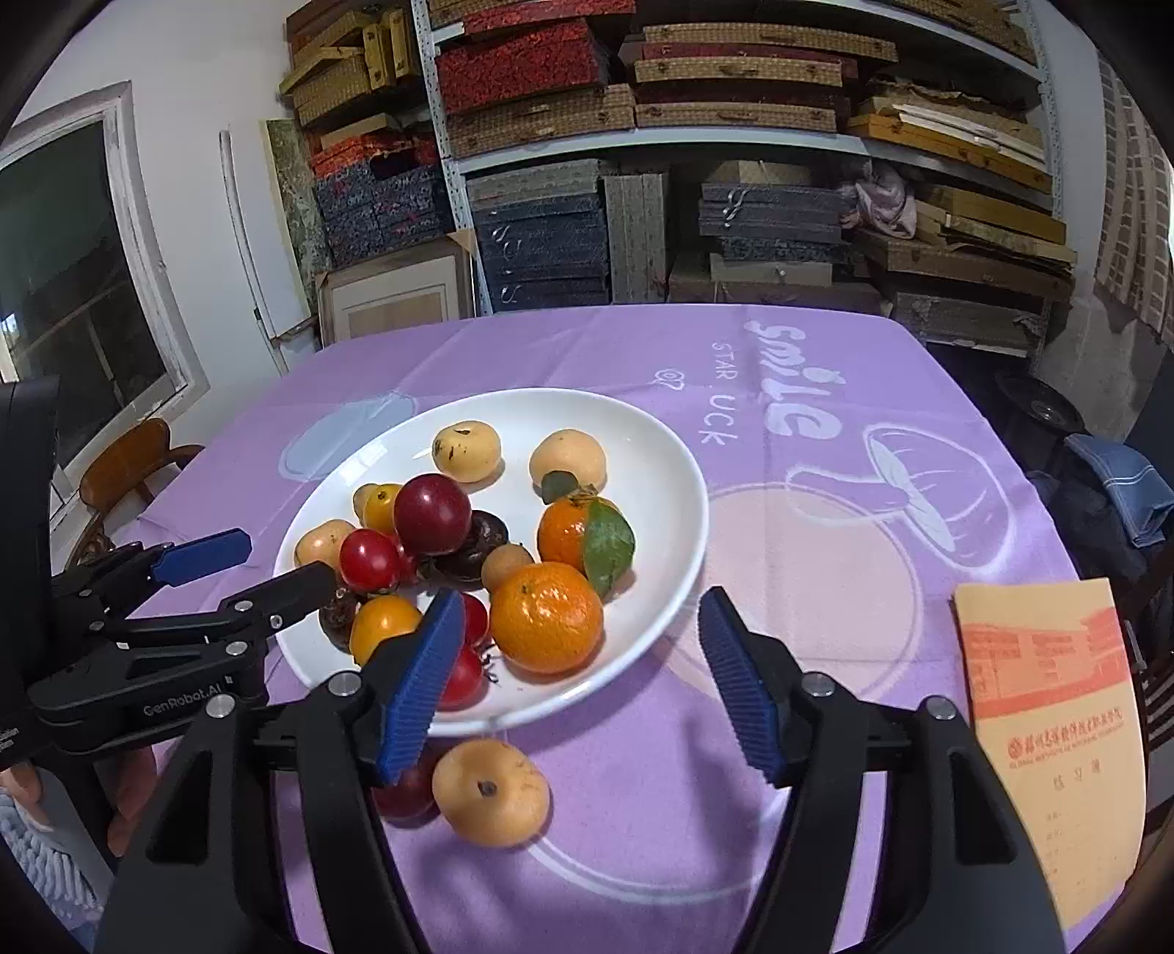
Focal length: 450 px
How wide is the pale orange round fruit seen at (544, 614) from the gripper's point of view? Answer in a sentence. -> The width of the pale orange round fruit seen at (544, 614) is 4.6 cm.
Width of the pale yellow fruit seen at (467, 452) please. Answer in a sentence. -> The true width of the pale yellow fruit seen at (467, 452) is 4.5 cm.
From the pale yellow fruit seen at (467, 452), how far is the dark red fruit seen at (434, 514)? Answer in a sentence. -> The estimated distance from the dark red fruit seen at (434, 514) to the pale yellow fruit seen at (467, 452) is 8.4 cm.
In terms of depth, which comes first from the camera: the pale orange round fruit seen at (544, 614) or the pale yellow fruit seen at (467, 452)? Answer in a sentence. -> From the camera's viewpoint, the closer of the pale orange round fruit seen at (544, 614) and the pale yellow fruit seen at (467, 452) is the pale orange round fruit.
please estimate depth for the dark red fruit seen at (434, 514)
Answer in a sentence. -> The camera is separated from the dark red fruit seen at (434, 514) by 20.3 cm.
